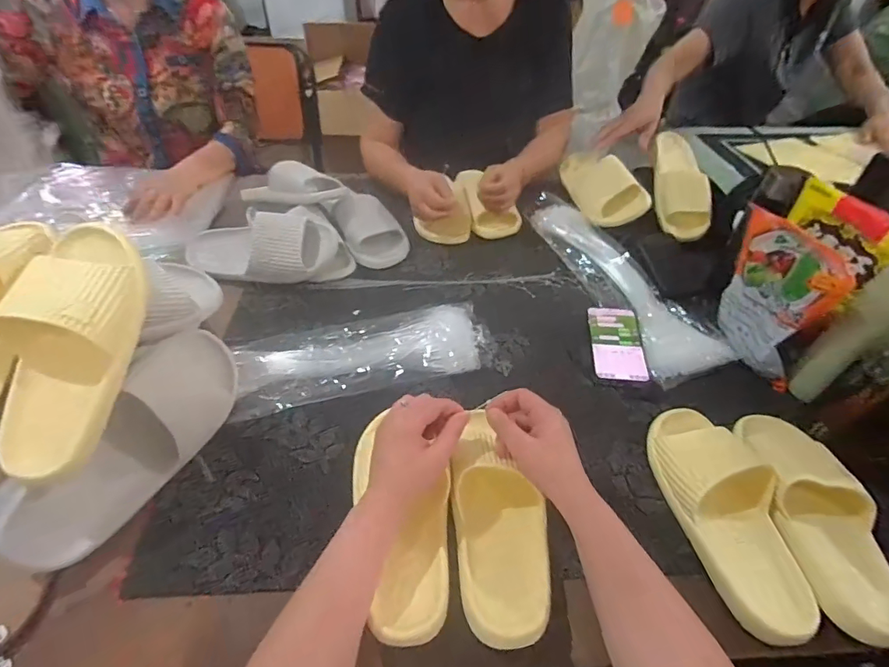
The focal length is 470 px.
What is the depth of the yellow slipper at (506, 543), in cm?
47.2
